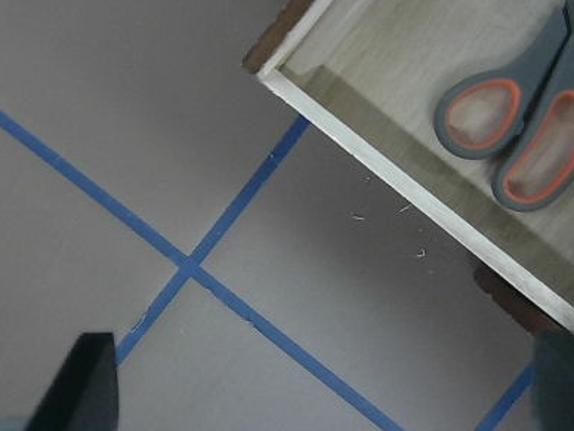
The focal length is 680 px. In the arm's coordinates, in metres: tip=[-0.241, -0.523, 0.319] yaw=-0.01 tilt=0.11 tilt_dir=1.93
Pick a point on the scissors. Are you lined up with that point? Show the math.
Scissors: at (537, 98)
Spot straight below the gripper: (304, 230)
Offset right in the image ≈ 0.116 m
Offset up in the image ≈ 0.081 m
Image right, in the arm's axes = (cos(yaw), sin(yaw)) = (cos(-0.01), sin(-0.01)) = (1.000, -0.010)
Image up, in the arm's axes = (-sin(yaw), cos(yaw)) = (0.010, 1.000)
Move = offset right × image right + offset up × image up = 0.116 × (1.000, -0.010) + 0.081 × (0.010, 1.000) = (0.117, 0.080) m
Goal = tip + move = (-0.241, -0.523) + (0.117, 0.080) = (-0.124, -0.443) m
Distance to move = √(0.117² + 0.080²) = 0.142 m
Lined up (within 0.02 m)? 0.142 ≥ 0.02, so no
